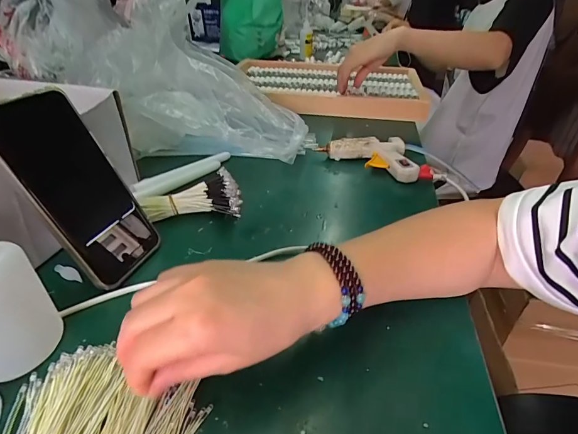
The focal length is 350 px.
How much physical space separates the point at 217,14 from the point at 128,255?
1.003 metres

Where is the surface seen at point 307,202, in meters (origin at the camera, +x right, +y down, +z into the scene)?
(0.024, -0.017, 0.432)

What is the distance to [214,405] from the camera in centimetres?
23.4

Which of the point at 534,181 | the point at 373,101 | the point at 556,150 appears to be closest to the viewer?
the point at 373,101

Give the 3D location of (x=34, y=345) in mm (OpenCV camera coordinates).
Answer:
(-174, 88, 252)

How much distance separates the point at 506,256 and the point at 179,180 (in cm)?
38.5

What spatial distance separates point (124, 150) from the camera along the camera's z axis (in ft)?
1.429

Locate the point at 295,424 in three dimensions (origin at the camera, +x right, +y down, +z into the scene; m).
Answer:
(0.005, 0.132, 0.224)

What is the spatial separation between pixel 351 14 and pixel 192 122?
1707 millimetres

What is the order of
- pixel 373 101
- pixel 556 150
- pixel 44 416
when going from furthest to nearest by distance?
pixel 556 150
pixel 373 101
pixel 44 416

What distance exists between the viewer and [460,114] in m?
0.957

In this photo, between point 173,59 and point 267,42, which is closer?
point 173,59

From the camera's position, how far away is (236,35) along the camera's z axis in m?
0.971

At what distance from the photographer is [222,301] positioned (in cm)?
19.1

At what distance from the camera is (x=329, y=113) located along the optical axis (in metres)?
0.695

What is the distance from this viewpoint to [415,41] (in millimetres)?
614

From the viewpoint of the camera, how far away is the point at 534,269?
0.825 feet

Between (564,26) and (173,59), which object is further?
(564,26)

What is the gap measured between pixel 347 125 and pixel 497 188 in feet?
2.858

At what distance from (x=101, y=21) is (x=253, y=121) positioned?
358mm

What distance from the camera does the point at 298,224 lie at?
15.87 inches

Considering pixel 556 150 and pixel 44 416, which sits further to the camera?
pixel 556 150

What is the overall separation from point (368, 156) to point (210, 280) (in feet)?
1.271
